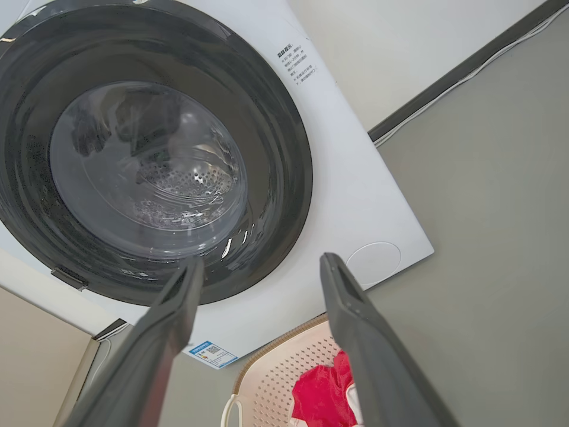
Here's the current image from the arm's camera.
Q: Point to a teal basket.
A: No teal basket in view, so I can't say.
Q: At what distance from the camera does the laundry basket appear? Answer in a sentence.
A: Measured from the camera, the laundry basket is 56.1 cm away.
